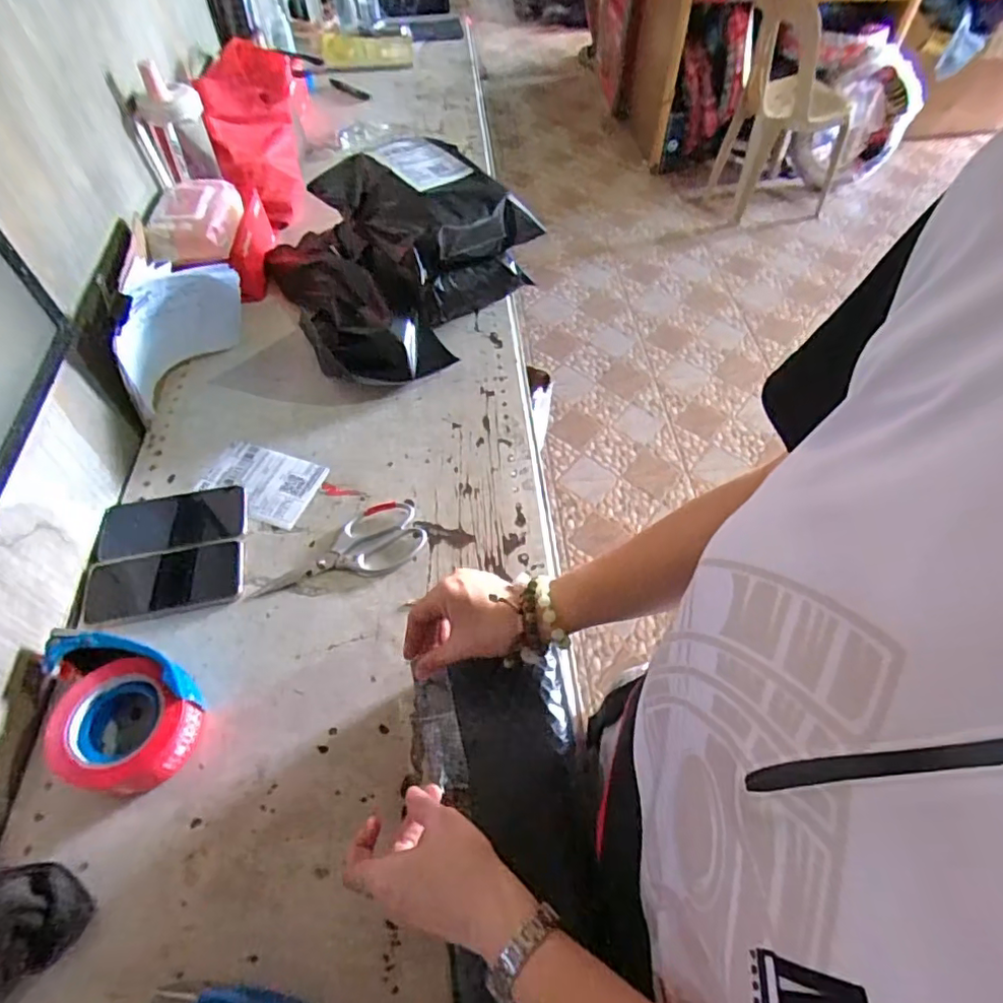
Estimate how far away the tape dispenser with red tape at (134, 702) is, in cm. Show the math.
Edges: (121, 636), (121, 795)
Real size ≈ 15.1 cm
Size in the image = 795 - 636 = 159 px
Focal length ≈ 570 px
Distance = focal length × real size / size in the image = 570 × 15.1 / 159 = 54.1 cm
